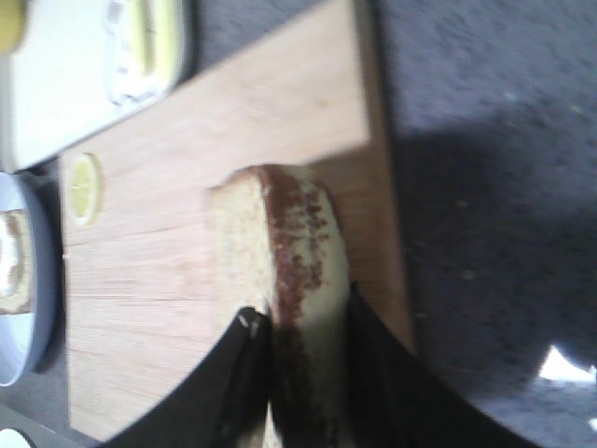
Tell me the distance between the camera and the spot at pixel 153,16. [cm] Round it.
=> 34 cm
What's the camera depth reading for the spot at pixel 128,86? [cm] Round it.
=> 36 cm
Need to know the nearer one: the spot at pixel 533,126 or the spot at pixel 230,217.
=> The spot at pixel 230,217
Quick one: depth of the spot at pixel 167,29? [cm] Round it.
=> 32 cm
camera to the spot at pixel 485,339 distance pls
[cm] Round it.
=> 17 cm
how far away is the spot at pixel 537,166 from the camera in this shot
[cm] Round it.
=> 16 cm
